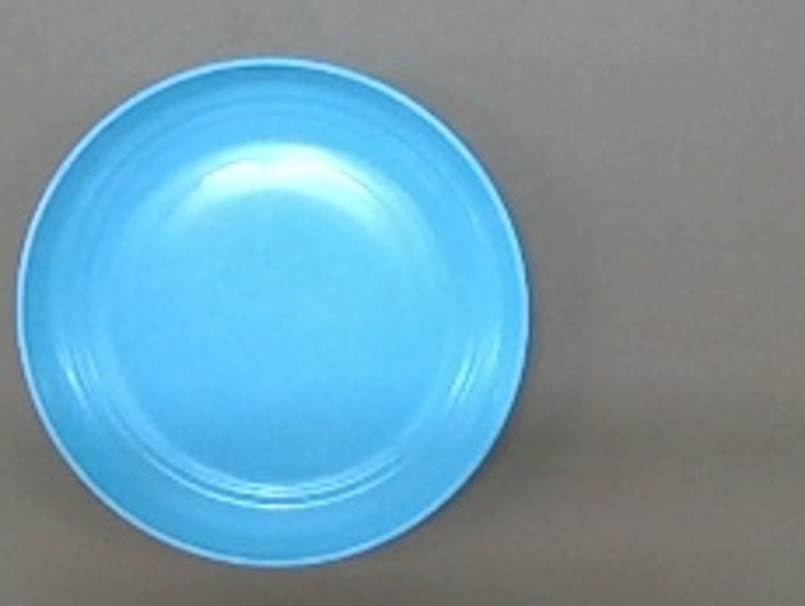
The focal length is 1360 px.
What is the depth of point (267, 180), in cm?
53.8
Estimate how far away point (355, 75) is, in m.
0.512
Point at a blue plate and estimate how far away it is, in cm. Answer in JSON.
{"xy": [278, 285], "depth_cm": 54.2}
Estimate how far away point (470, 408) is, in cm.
53.4
